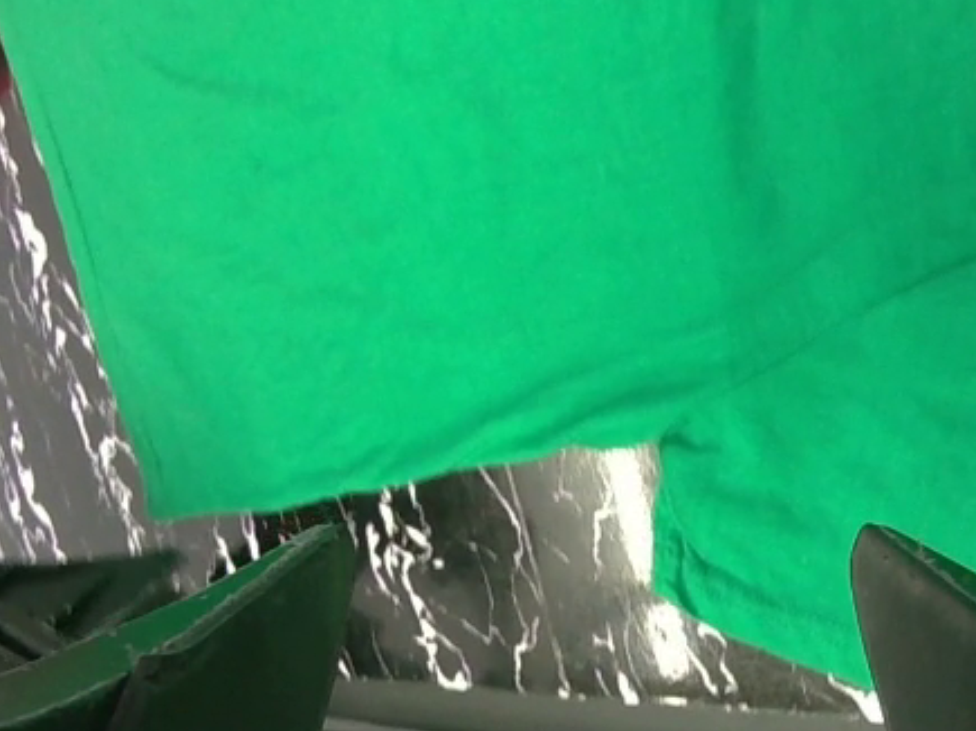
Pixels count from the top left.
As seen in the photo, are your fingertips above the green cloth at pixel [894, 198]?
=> No.
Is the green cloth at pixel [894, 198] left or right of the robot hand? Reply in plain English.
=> Right.
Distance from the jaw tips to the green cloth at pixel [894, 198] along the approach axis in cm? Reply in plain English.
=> It's 13.3 cm.
